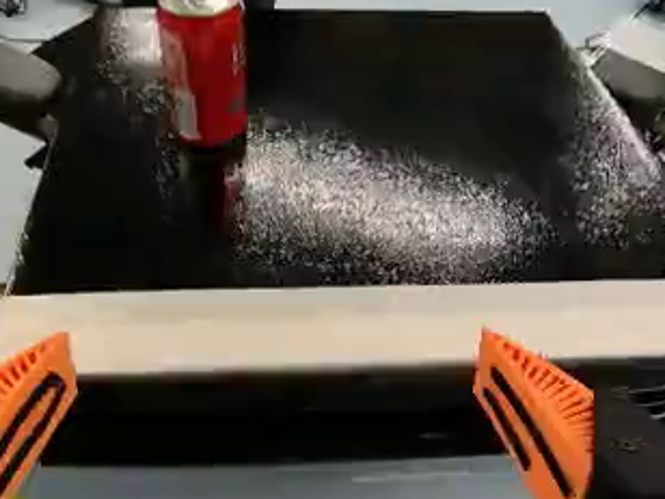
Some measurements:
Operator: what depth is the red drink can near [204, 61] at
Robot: I'd say 0.321 metres.
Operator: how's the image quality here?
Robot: a bit blurry and low-res
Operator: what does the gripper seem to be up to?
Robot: maybe gripping or lining up with a pale bar
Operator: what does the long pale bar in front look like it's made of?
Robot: light wood, by the look of it
